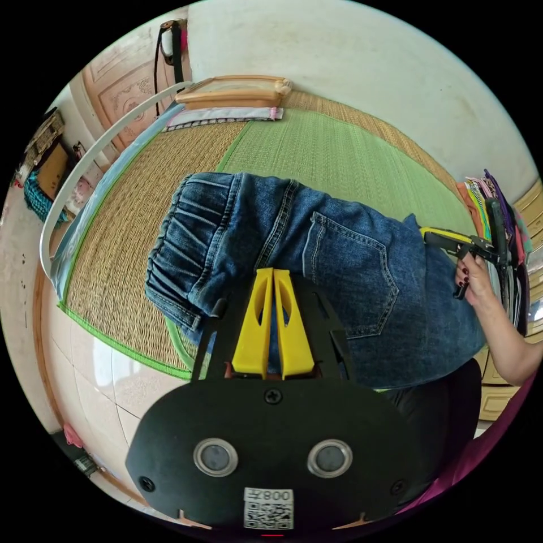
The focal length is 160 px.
> Between the gathered elastic waistband located at (x=169, y=255) and the blue long pants located at (x=317, y=266), how far is it? Reply in plain English.
About 237 mm, straight-line.
> Guess how far pixel (x=145, y=261) is from the lens. Reply in plain English.
I'd say 275 mm.
> Report the depth value at the gathered elastic waistband located at (x=169, y=255). Reply in plain English.
It's about 208 mm away.
> What's the range from the camera to the woven green mat located at (x=339, y=153)? Reply in plain English.
431 mm from the camera.
> Which is at less depth: the blue long pants located at (x=317, y=266) or pixel (x=258, y=134)? Reply in plain English.
The blue long pants located at (x=317, y=266) is closest.
> How distant is pixel (x=145, y=261) from the woven green mat located at (x=339, y=153)? Reply in plain English.
About 661 mm.
